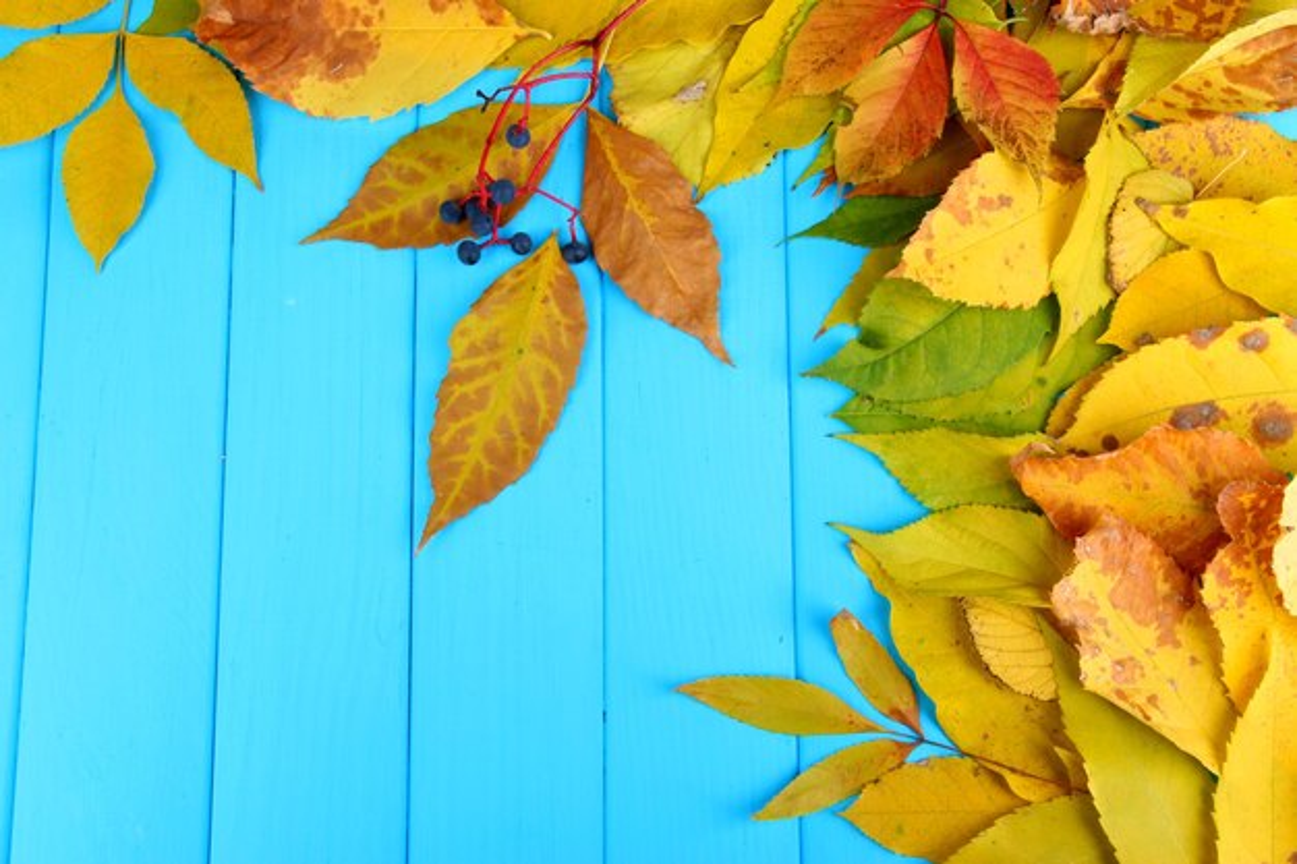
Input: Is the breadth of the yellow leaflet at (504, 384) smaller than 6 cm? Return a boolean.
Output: True
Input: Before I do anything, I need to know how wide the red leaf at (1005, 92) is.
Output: Roughly 2.7 cm.
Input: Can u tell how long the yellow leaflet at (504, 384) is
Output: Roughly 9.3 cm.
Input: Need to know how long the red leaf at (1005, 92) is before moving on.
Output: Roughly 4.3 cm.
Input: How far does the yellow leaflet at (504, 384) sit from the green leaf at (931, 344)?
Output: Roughly 12.0 cm.
